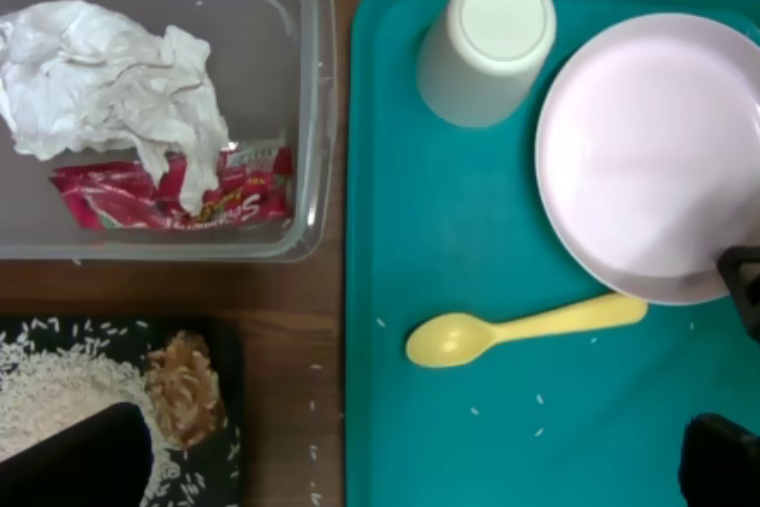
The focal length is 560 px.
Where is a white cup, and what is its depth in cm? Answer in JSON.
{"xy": [494, 30], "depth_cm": 28.0}
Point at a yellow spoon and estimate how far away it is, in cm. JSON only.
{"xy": [456, 337], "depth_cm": 35.0}
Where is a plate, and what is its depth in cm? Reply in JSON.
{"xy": [674, 141], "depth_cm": 37.5}
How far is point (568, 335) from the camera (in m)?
0.369
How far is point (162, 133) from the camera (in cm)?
31.2
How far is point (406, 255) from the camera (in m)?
0.360
